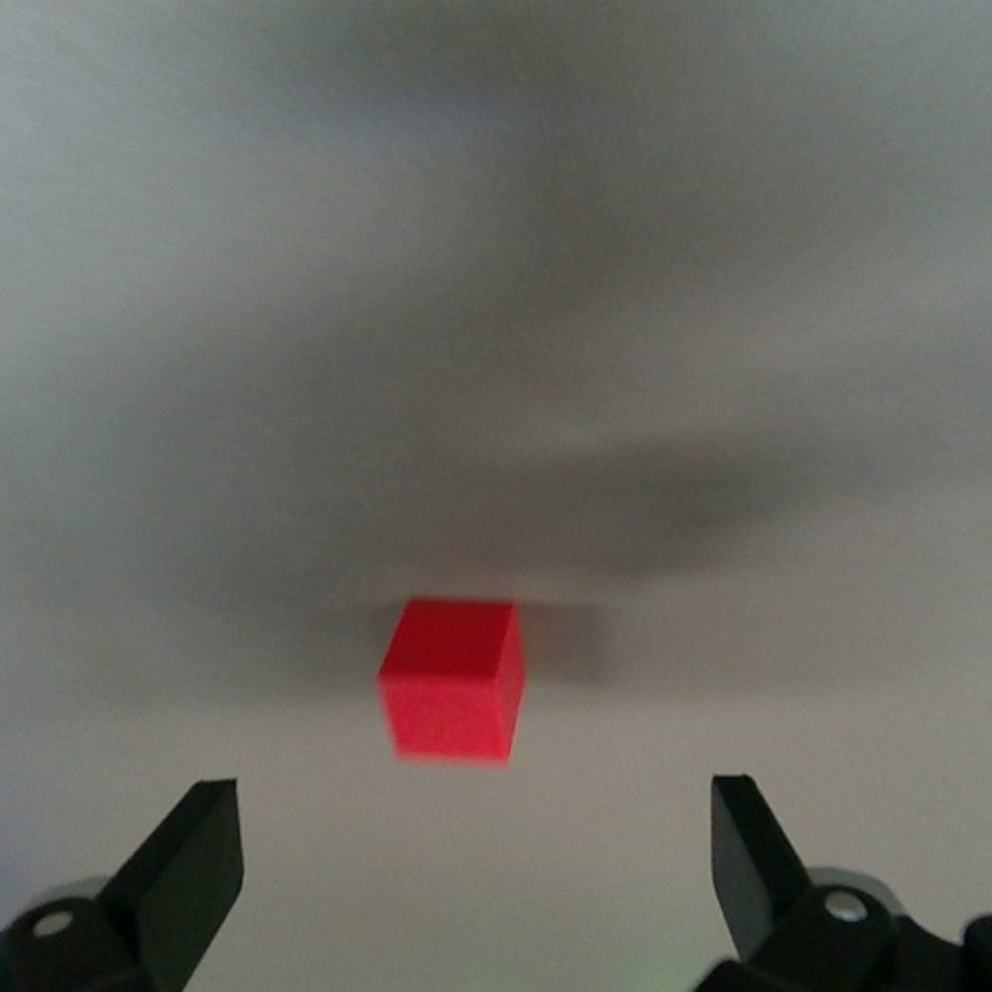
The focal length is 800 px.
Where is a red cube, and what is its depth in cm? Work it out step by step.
Location: (455, 678)
Edges: (444, 759), (456, 601)
Apparent span = √((456 - 444)² + (759 - 601)²) = 158 px
Physical span ≈ 4.8 cm
Depth = focal length × physical span / apparent span = 800 × 4.8 / 158 = 24.3 cm
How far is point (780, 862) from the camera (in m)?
0.117
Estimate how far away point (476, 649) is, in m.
0.238
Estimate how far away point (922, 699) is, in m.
0.247
